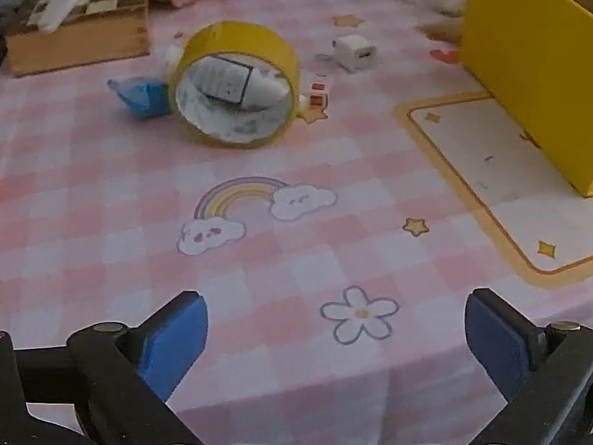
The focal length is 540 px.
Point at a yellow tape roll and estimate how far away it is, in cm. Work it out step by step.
Position in the image: (225, 91)
Edge pixels: (234, 21), (234, 147)
Span in the image = 147 − 21 = 126 px
Real span ≈ 8.8 cm
Distance = focal length × real span / span in the image = 540 × 8.8 / 126 = 37.7 cm
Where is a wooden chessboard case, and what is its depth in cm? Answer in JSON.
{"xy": [108, 22], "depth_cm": 46.4}
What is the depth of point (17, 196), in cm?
32.6
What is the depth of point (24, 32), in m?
0.438
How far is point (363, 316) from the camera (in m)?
0.272
